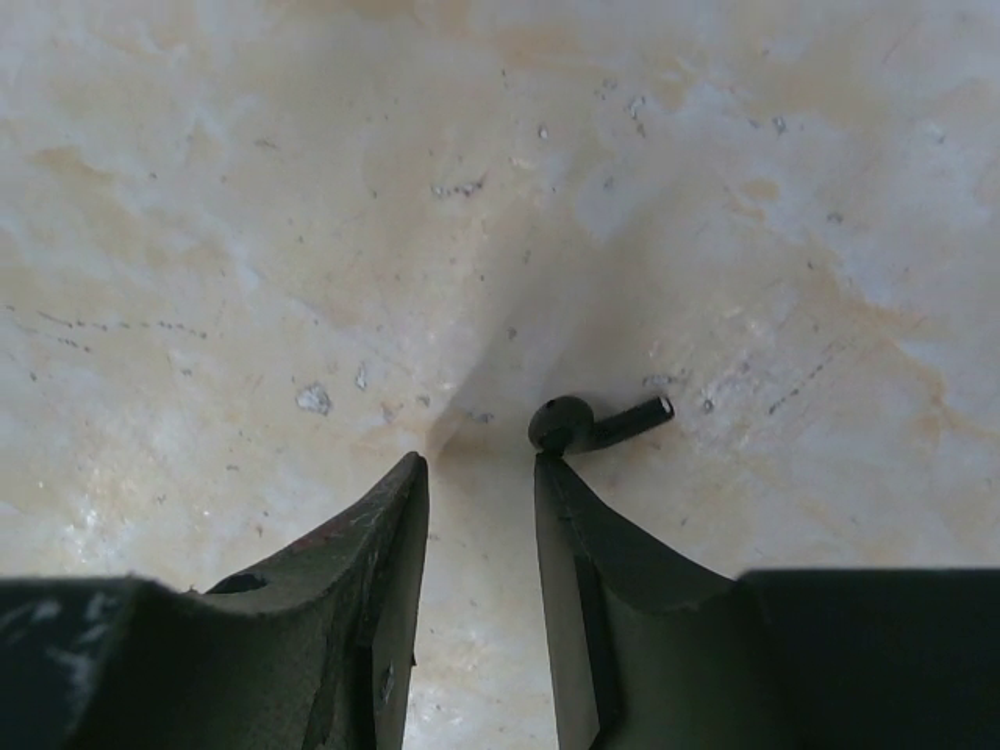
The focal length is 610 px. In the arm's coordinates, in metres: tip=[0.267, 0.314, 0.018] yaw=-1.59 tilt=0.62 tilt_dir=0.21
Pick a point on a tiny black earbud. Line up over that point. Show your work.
Tiny black earbud: pixel (564, 425)
Where the gripper would land: (487, 455)
Error right in the picture ≈ 0.019 m
Error up in the picture ≈ 0.010 m
Picture right, in the arm's axes = (cos(yaw), sin(yaw)) = (cos(-1.59), sin(-1.59)) = (-0.019, -1.000)
Picture up, in the arm's axes = (-sin(yaw), cos(yaw)) = (1.000, -0.019)
Move = error right × picture right + error up × picture up = 0.019 × (-0.019, -1.000) + 0.010 × (1.000, -0.019) = (0.010, -0.019) m
New position = tip + move = (0.267, 0.314) + (0.010, -0.019) = (0.277, 0.295) m
Distance to move = √(0.010² + (-0.019)²) = 0.021 m
Lined up already (within 0.02 m)? 0.021 ≥ 0.02, so no
